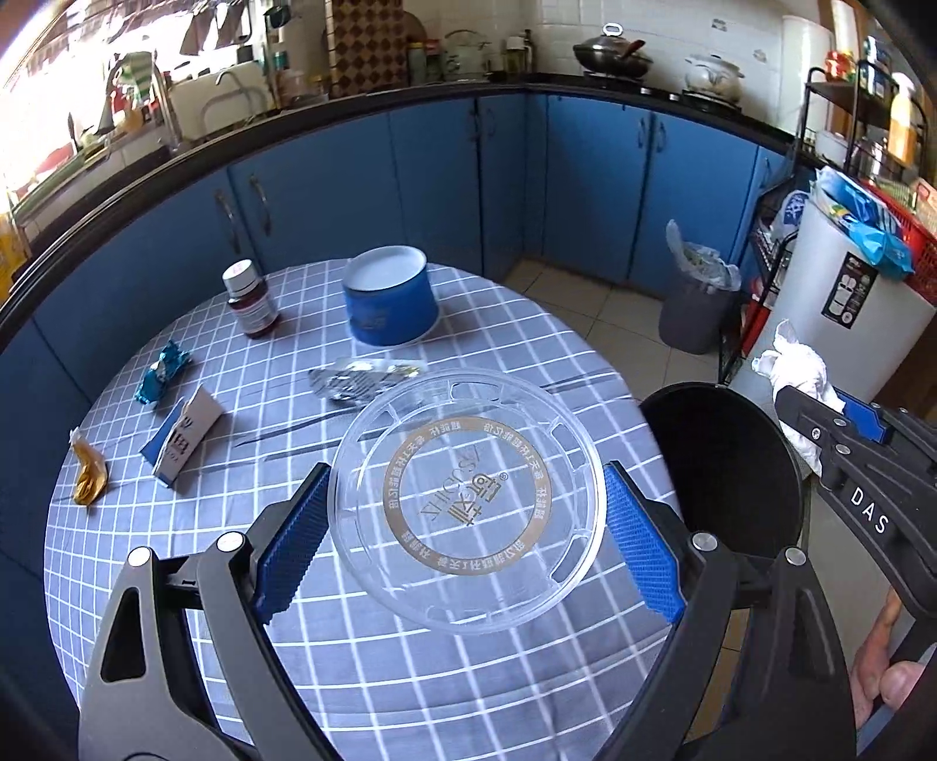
If you read the photo like a line of English text, does the lined grey bin @ [696, 305] come before or after the middle?
[A] before
[B] after
B

Pushing the lined grey bin @ [696, 305] from its left side in the image, would it travel toward the edge or the middle of the photo?
[A] the middle
[B] the edge
B

